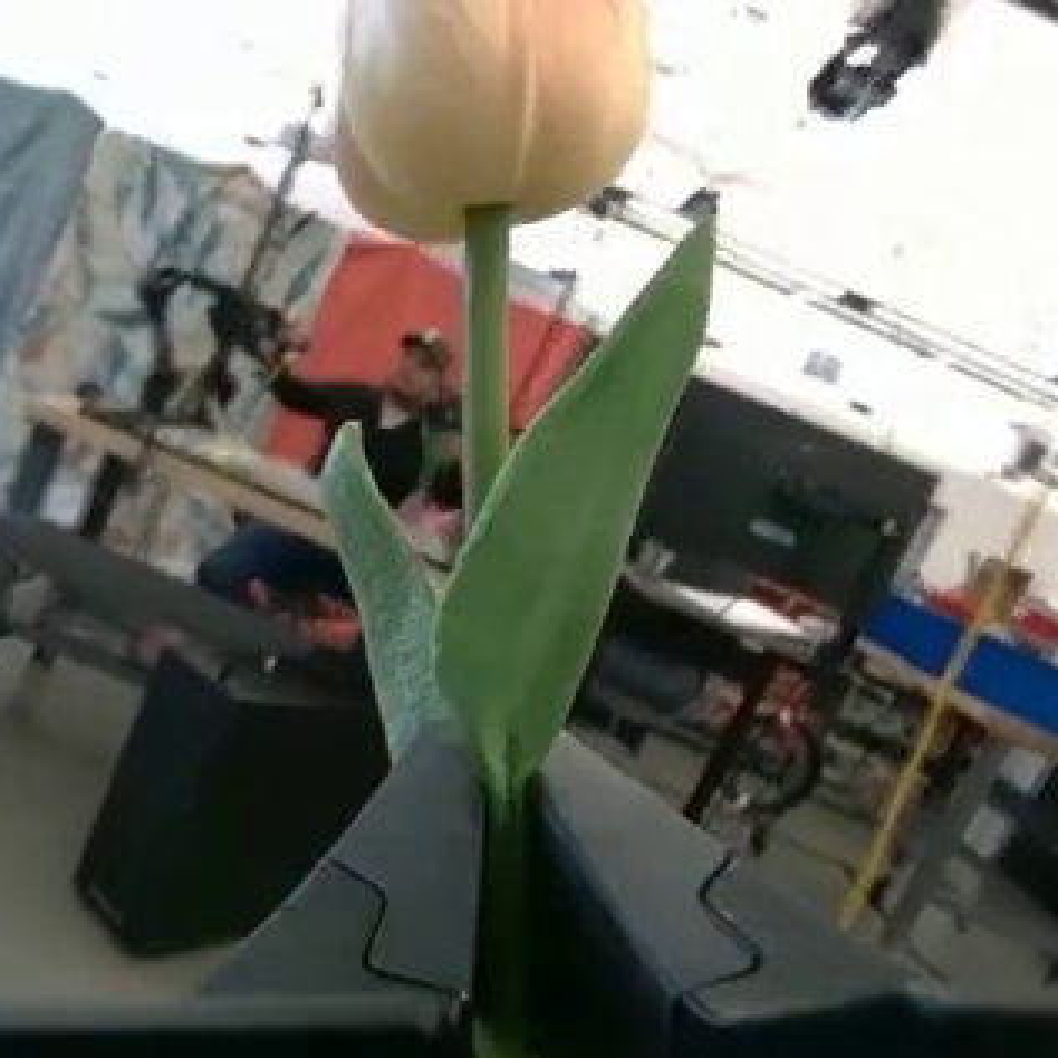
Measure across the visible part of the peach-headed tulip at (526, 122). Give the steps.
Physical span ≈ 3.3 cm
Edges: (336, 122), (647, 122)
Apparent span = 647 - 336 = 311 px
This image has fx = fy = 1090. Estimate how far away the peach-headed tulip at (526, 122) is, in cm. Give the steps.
Distance = focal length × physical span / apparent span = 1090 × 3.3 / 311 = 11.6 cm
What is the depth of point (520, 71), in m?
0.106
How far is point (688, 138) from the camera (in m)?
4.561
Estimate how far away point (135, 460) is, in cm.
250.5
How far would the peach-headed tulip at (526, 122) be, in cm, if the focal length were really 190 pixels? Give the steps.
Distance = focal length × physical span / apparent span = 190 × 3.3 / 311 = 2.0 cm
